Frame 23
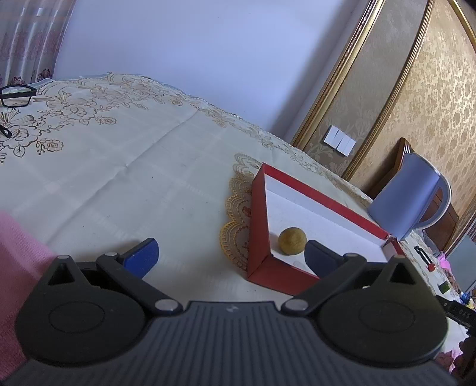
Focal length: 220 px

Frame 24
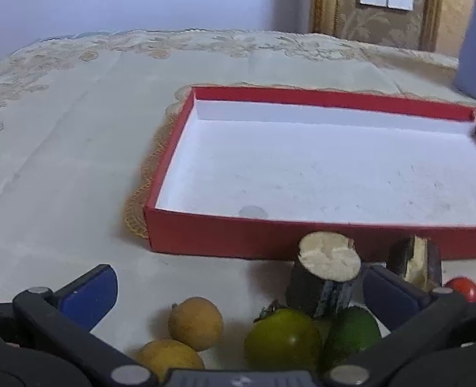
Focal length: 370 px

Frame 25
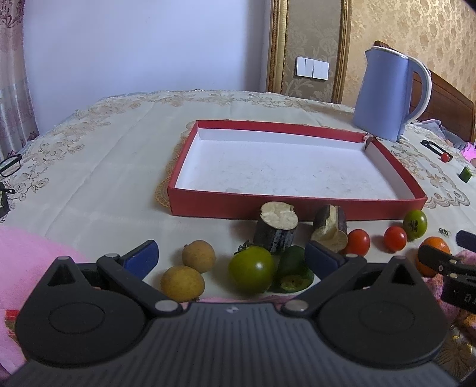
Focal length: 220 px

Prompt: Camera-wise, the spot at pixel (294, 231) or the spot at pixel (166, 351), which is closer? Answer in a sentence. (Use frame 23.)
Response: Out of the spot at pixel (294, 231) and the spot at pixel (166, 351), closest to the camera is the spot at pixel (166, 351).

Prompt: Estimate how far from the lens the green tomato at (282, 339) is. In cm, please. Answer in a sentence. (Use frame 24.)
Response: The green tomato at (282, 339) has a depth from the camera of 14.7 centimetres.

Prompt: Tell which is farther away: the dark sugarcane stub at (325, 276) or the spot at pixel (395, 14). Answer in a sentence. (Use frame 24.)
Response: Comparing the dark sugarcane stub at (325, 276) with the spot at pixel (395, 14), the object at greater depth is the spot at pixel (395, 14).

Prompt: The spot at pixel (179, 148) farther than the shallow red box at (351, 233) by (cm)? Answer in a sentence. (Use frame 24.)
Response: The front-to-back separation from the shallow red box at (351, 233) back to the spot at pixel (179, 148) is 9.9 centimetres.

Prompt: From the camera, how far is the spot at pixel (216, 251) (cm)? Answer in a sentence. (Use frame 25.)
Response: By my estimate, the spot at pixel (216, 251) is 18.5 centimetres from the camera.

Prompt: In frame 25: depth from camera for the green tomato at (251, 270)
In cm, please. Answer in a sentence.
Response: From the lens, the green tomato at (251, 270) is about 14.4 centimetres away.

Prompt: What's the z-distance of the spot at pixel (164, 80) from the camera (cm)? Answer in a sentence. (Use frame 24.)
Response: The spot at pixel (164, 80) has a depth from the camera of 46.2 centimetres.

